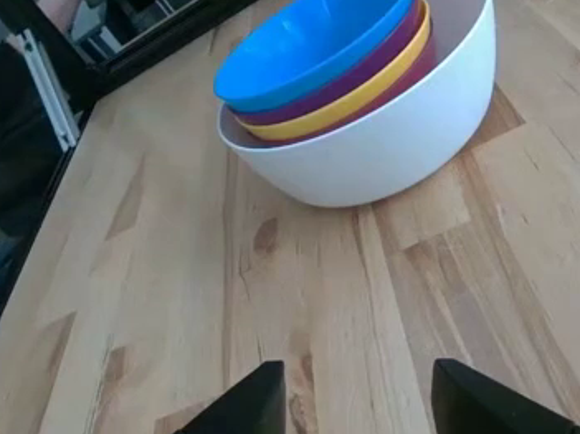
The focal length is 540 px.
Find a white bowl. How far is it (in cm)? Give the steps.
Position in the image: (362, 162)
Edges: (264, 177), (495, 42)
Span in pixels = √((495 - 264)² + (177 - 42)²) = 268 px
Actual span ≈ 12.4 cm
Distance = focal length × actual span / span in pixels = 540 × 12.4 / 268 = 25.0 cm
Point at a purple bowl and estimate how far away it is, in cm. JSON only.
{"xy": [369, 65], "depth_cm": 23.5}
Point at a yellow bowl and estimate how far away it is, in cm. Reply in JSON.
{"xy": [314, 121], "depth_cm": 24.7}
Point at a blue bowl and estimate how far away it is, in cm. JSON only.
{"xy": [329, 28], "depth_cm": 31.8}
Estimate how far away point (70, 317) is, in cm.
37.7
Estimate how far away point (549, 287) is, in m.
0.208
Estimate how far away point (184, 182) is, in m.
0.422
